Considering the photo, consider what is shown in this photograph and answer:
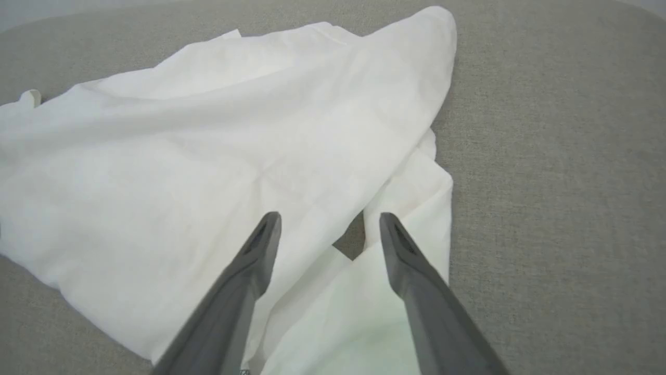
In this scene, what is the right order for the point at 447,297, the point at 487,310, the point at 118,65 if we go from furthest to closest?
the point at 118,65 > the point at 487,310 > the point at 447,297

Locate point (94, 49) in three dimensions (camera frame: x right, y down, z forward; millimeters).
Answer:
(-288, -167, 294)

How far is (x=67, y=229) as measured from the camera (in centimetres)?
16.3

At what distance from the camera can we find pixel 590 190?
0.16 metres

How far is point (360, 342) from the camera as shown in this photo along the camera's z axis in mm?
126

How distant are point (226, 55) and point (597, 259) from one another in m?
0.28

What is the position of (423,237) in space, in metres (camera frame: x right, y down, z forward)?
(0.050, 0.027, 0.142)

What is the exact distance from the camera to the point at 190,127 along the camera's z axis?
0.592 ft

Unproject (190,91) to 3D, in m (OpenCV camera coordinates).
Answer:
(-0.109, -0.073, 0.192)

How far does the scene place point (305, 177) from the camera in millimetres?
157

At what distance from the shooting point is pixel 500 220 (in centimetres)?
15.9

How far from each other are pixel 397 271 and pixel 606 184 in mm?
184

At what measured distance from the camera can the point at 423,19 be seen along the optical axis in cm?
20.1

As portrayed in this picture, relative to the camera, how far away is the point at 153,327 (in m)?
0.15

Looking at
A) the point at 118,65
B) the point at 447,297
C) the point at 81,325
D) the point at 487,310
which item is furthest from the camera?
the point at 118,65

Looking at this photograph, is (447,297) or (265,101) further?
(265,101)

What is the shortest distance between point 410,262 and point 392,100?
0.410ft

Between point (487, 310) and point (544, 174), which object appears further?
point (544, 174)

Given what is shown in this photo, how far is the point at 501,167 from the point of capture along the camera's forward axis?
0.572 ft

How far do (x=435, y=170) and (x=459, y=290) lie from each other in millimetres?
71

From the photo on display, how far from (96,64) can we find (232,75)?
0.21 metres

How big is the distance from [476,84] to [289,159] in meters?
0.17

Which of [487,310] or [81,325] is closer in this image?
[487,310]
